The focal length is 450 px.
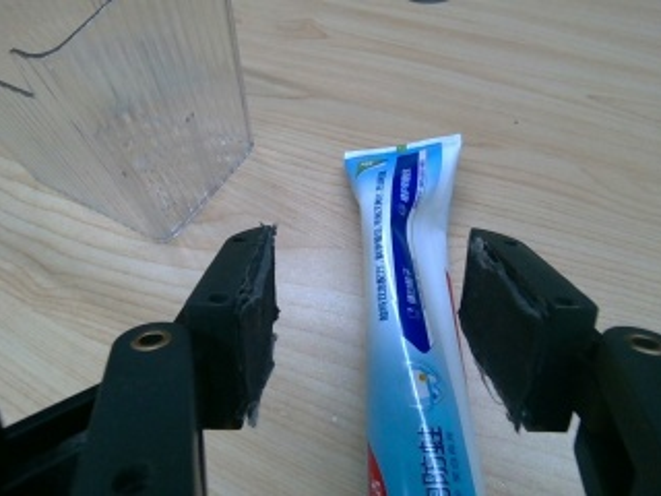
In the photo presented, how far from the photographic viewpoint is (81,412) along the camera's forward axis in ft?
0.21

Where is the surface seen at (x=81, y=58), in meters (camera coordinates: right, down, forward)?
(-0.076, -0.058, 0.137)

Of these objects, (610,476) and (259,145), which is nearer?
(610,476)

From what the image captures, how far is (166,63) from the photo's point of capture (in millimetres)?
167

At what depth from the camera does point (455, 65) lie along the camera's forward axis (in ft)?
0.94

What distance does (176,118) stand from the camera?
18.6 centimetres

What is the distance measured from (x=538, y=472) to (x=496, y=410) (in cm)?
2.4

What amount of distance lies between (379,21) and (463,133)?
0.12 meters

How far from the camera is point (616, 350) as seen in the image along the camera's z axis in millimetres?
66

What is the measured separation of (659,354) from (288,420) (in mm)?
135

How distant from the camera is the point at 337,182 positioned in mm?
237

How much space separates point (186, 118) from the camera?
19.3 cm

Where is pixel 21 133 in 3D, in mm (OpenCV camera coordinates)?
(-132, -49, 191)

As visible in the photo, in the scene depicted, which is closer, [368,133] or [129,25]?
[129,25]

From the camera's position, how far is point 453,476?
0.13 meters

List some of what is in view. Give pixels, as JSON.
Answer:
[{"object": "clear box", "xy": [104, 102]}]

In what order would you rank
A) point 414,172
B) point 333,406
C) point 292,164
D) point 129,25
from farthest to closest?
1. point 292,164
2. point 414,172
3. point 333,406
4. point 129,25

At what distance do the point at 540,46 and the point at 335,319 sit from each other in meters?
0.23
